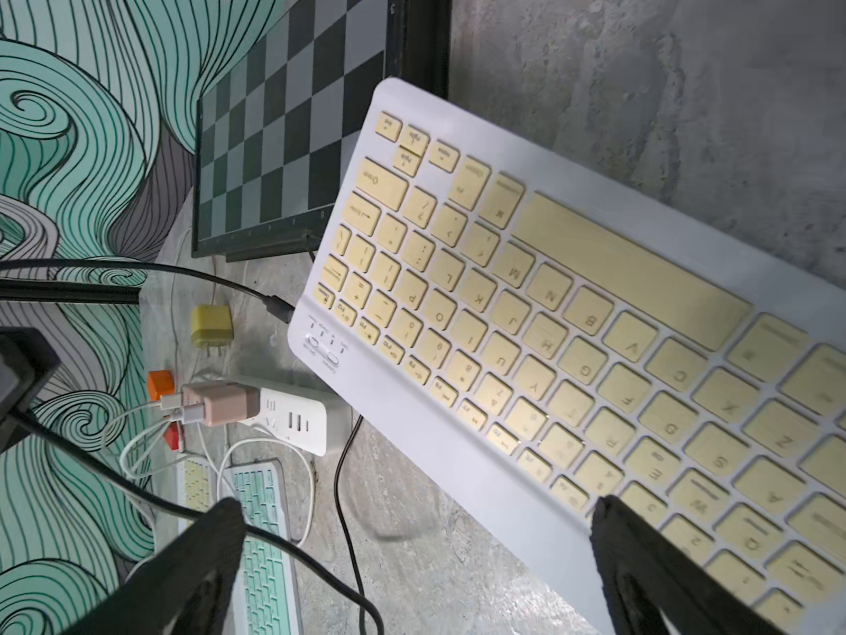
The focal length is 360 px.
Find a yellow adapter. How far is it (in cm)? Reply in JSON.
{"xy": [210, 316], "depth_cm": 43.4}
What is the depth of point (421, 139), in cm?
17.2
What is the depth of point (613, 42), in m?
0.17
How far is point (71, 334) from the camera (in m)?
0.74
